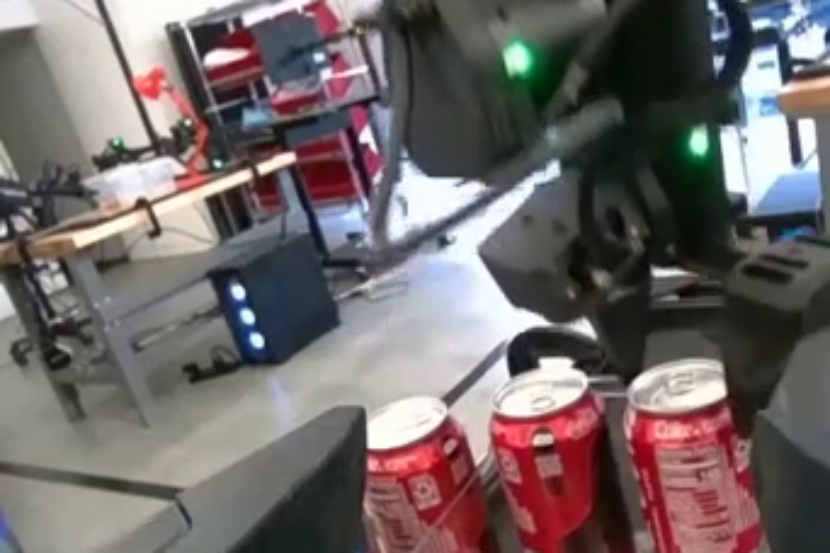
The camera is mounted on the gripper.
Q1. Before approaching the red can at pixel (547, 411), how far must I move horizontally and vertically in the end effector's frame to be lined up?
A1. Right: 0.7 inches, down: 5.3 inches.

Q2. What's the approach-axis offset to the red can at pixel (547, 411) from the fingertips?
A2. 10.7 inches.

